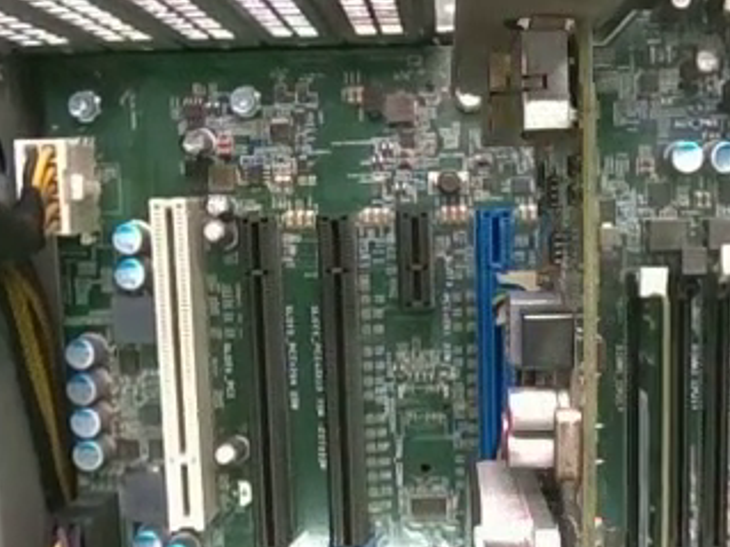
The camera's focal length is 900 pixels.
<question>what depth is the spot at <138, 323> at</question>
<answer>Roughly 24.3 centimeters</answer>
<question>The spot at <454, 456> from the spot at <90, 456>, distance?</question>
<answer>Roughly 9.6 centimeters</answer>
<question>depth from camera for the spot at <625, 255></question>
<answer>Roughly 23.4 centimeters</answer>
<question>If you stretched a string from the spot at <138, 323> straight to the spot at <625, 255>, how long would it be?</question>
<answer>Roughly 13.0 centimeters</answer>
